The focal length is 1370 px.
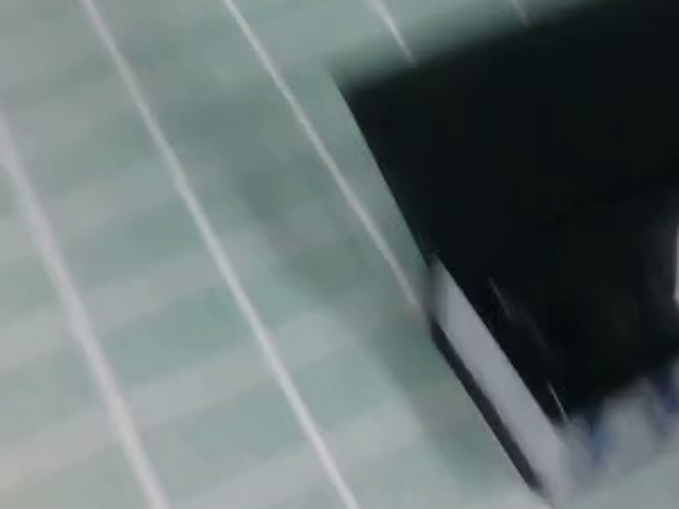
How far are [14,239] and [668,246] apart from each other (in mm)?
202

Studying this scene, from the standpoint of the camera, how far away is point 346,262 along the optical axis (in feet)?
1.394

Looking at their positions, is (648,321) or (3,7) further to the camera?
(3,7)

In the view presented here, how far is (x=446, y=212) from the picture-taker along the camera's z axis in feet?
1.242

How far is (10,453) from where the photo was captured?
0.393 m

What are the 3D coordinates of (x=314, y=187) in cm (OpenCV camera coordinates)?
(-0.8, -2.2, 44.2)

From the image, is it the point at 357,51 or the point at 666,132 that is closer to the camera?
the point at 666,132

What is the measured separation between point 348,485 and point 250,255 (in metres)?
0.083

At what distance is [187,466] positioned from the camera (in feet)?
1.274

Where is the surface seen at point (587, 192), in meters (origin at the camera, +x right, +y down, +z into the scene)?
(0.069, -0.018, 0.383)

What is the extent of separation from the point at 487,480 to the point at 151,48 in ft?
0.652

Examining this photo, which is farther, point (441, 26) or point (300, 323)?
point (441, 26)

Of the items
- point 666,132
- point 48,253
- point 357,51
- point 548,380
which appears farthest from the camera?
point 357,51

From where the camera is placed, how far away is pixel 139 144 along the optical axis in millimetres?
456

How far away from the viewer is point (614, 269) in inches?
14.62

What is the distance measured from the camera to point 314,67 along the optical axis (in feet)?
1.553

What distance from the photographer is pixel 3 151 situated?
456 millimetres

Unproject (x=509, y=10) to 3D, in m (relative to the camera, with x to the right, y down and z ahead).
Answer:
(0.061, -0.088, 0.486)

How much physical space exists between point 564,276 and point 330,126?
0.119 m

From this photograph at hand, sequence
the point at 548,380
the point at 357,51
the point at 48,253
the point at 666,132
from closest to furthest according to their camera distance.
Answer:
1. the point at 548,380
2. the point at 666,132
3. the point at 48,253
4. the point at 357,51

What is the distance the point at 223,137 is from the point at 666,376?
6.80 inches

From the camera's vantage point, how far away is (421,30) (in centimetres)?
48.2

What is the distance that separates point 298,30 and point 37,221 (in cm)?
11.6
